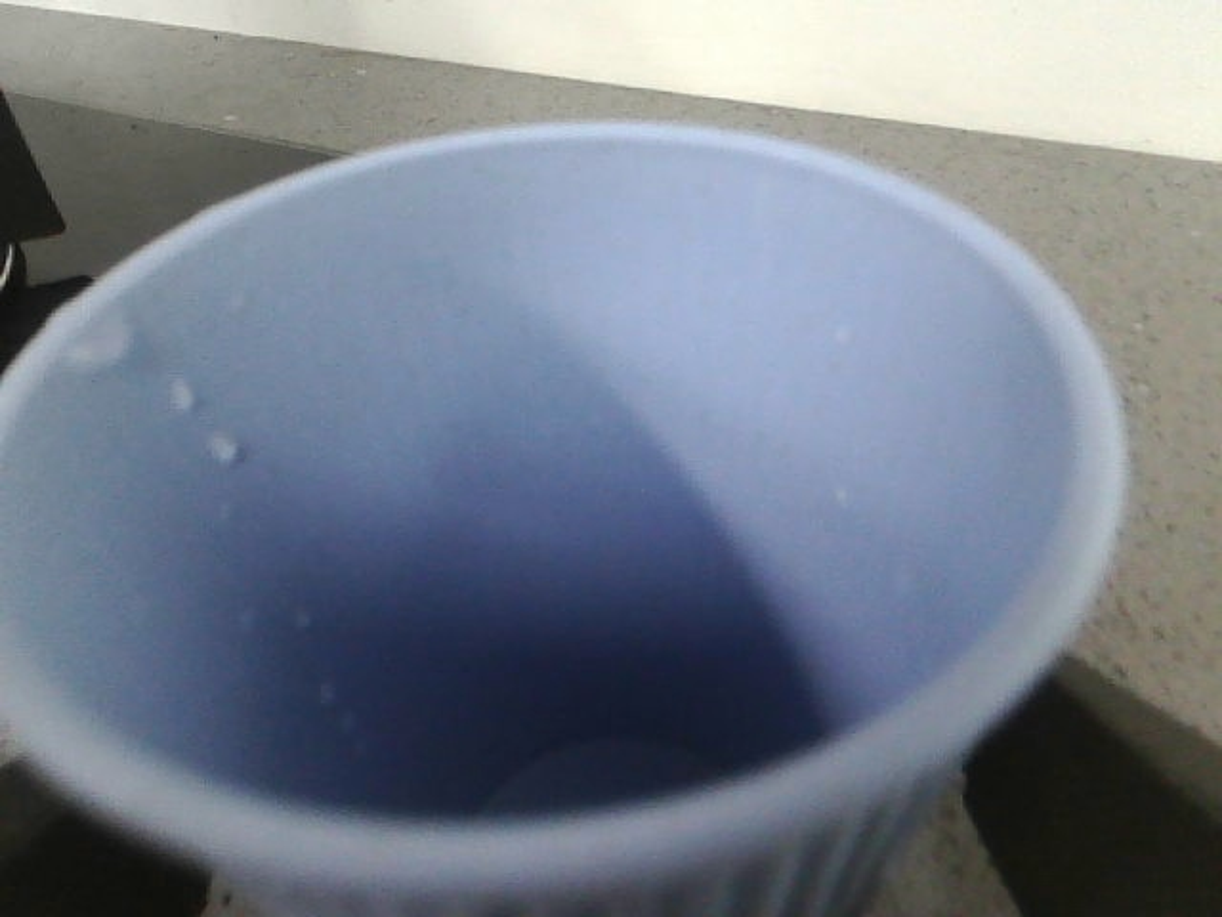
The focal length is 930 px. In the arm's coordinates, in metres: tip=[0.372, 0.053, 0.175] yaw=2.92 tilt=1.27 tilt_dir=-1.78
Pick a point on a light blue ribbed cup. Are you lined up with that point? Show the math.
Light blue ribbed cup: pixel (554, 518)
Going straight down, the gripper lands at: (638, 829)
Gap right in the picture: about -0.009 m
Gap up in the picture: about 0.022 m
Picture right, in the arm's axes = (cos(yaw), sin(yaw)) = (cos(2.92), sin(2.92)) = (-0.976, 0.220)
Picture up, in the arm's axes = (-sin(yaw), cos(yaw)) = (-0.220, -0.976)
Move = gap right * picture right + gap up * picture up = -0.009 * (-0.976, 0.220) + 0.022 * (-0.220, -0.976) = (0.004, -0.023) m
Goal = tip + move = (0.372, 0.053) + (0.004, -0.023) = (0.376, 0.030) m
Length of the move = sqrt(0.004^2 + (-0.023)^2) = 0.023 m
Lined up (within 0.02 m)? 0.023 >= 0.02, so no
